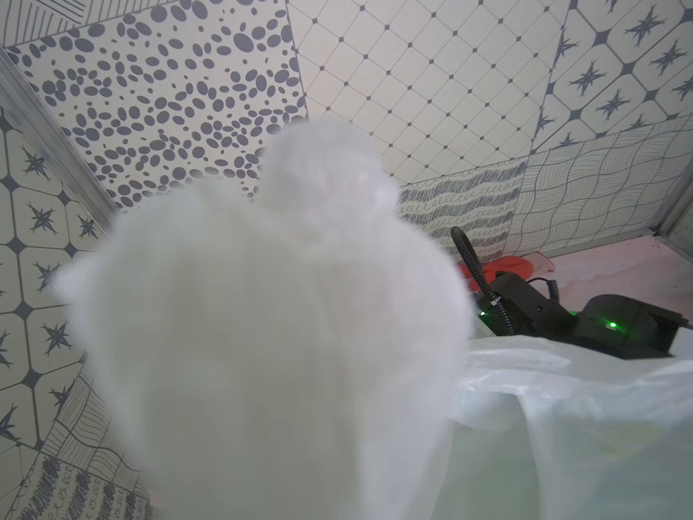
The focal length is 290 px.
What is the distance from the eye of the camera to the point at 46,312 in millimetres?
360

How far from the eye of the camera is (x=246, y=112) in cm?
45.0

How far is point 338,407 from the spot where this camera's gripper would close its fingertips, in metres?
0.031

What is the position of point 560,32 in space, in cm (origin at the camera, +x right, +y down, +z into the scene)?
(32.7, -32.9, 47.6)

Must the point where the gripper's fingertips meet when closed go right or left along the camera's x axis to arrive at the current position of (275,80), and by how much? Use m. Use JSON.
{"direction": "left", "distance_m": 0.102}

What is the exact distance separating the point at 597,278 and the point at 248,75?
81.3 cm

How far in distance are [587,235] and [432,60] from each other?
616mm

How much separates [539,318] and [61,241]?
65.8 centimetres

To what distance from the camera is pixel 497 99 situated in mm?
521

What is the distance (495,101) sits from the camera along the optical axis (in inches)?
20.51

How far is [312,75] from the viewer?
43.7cm

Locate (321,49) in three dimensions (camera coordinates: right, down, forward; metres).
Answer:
(-0.039, -0.290, 0.419)

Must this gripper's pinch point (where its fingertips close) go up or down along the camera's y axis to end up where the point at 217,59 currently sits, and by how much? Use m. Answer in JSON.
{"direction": "up", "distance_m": 0.320}

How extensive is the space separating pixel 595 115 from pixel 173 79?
2.409 ft

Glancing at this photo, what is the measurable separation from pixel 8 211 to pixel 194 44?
1.050 feet

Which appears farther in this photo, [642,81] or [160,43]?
[642,81]

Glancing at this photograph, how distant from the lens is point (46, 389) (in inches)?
13.52

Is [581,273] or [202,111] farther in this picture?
[581,273]

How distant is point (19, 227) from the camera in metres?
0.345

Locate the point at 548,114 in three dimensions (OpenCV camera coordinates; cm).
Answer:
(36.0, -24.6, 55.8)

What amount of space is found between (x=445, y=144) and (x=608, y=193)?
43.8 centimetres

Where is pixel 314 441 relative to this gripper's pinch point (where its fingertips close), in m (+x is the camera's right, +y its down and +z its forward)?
(-0.002, 0.010, 0.004)

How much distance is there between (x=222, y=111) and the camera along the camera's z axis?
44.2 centimetres

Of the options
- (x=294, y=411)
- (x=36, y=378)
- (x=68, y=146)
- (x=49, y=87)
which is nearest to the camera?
(x=294, y=411)

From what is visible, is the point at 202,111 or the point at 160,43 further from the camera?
the point at 202,111

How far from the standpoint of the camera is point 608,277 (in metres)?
0.705

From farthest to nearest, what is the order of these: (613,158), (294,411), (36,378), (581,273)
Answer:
1. (581,273)
2. (613,158)
3. (36,378)
4. (294,411)
